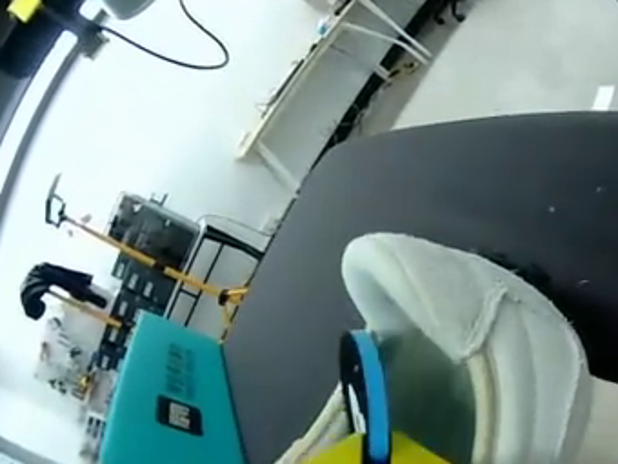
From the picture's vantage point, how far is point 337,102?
331.0 cm

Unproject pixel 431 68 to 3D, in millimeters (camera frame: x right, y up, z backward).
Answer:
(837, 1235, -2539)

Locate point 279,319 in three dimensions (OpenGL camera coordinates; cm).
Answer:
(-3.8, -10.6, -46.4)

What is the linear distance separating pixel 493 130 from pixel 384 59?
3453 millimetres

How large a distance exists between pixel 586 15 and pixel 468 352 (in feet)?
6.98

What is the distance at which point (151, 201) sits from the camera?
2.82 metres

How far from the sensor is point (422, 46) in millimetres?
2916

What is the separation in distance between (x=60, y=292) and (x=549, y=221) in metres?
2.85

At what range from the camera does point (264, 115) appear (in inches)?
103.49

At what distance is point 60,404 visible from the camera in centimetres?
293.4

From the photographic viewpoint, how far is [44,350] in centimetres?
284.2

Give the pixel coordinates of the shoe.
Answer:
(509, 363)

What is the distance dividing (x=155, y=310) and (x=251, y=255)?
0.90 meters

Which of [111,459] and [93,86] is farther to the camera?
[93,86]

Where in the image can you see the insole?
(369, 390)

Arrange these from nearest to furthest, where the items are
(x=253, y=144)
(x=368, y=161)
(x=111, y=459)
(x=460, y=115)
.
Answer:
(x=111, y=459)
(x=368, y=161)
(x=460, y=115)
(x=253, y=144)

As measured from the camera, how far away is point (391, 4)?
122.09 inches

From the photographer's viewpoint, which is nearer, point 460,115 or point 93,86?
point 460,115

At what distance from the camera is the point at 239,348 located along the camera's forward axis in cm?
55.4
